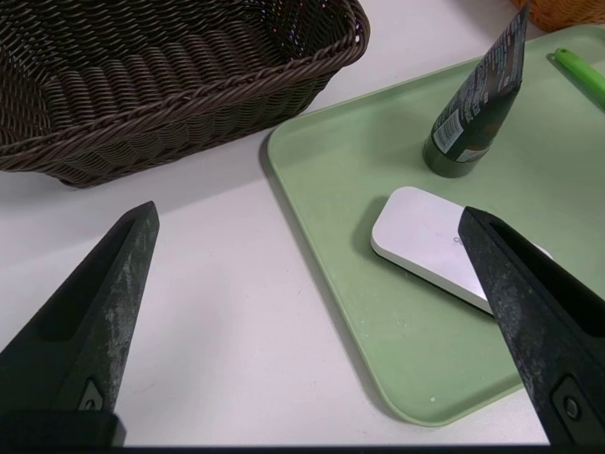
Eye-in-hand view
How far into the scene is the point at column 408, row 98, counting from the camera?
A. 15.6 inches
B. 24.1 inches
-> A.
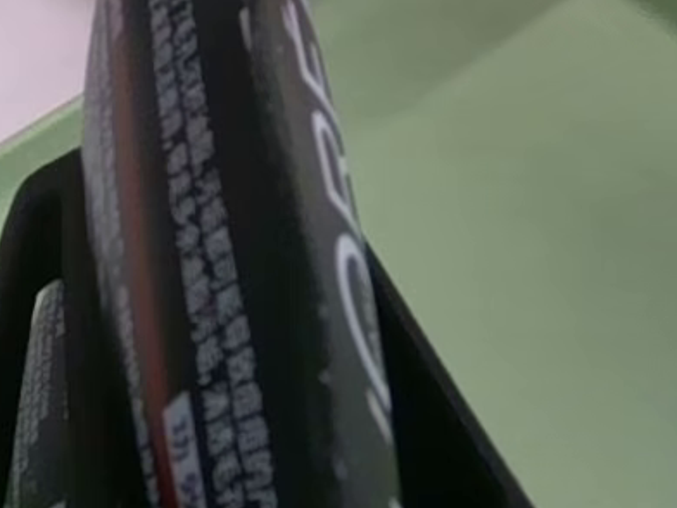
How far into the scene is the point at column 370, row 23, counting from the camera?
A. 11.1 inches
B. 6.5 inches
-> A.
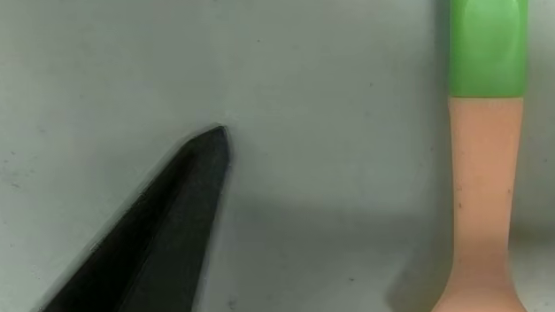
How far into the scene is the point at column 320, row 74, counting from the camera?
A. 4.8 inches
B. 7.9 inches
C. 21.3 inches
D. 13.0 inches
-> A.
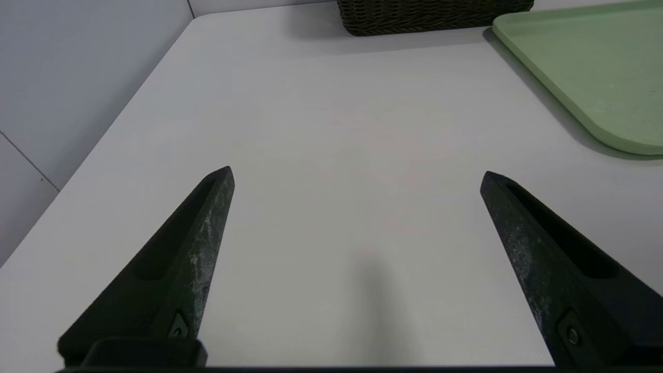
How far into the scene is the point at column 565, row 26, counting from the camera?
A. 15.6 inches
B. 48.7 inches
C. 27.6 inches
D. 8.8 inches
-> A.
